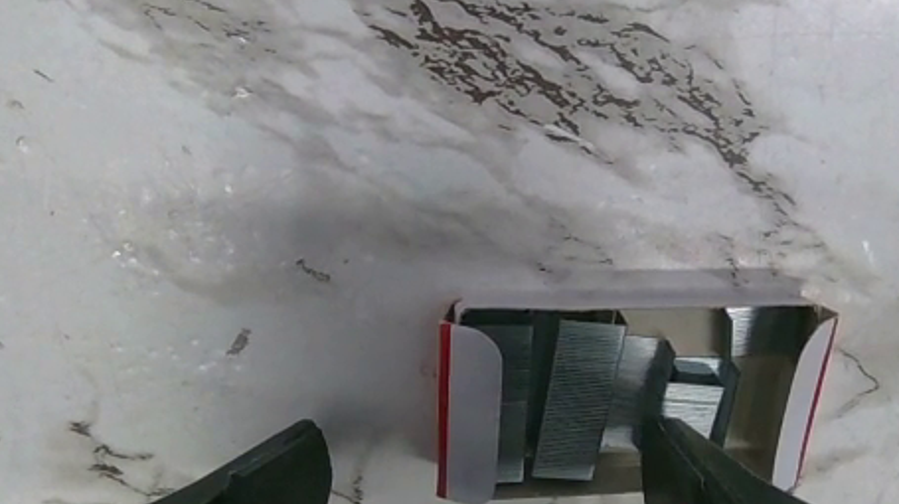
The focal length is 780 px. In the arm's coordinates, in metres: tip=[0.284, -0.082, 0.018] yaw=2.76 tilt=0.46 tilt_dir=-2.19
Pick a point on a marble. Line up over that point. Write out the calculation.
Marble: pixel (226, 111)
Where the gripper would land: (483, 434)
Offset right in the image ~ -0.039 m
Offset up in the image ~ 0.061 m
Image right, in the arm's axes = (cos(yaw), sin(yaw)) = (cos(2.76), sin(2.76)) = (-0.928, 0.372)
Image up, in the arm's axes = (-sin(yaw), cos(yaw)) = (-0.372, -0.928)
Move = offset right * image right + offset up * image up = -0.039 * (-0.928, 0.372) + 0.061 * (-0.372, -0.928) = (0.014, -0.071) m
Target = tip + move = (0.284, -0.082) + (0.014, -0.071) = (0.298, -0.153) m
Length of the move = sqrt(0.014**2 + (-0.071)**2) = 0.072 m
Lined up before the move (within 0.02 m)? 0.072 >= 0.02, so no
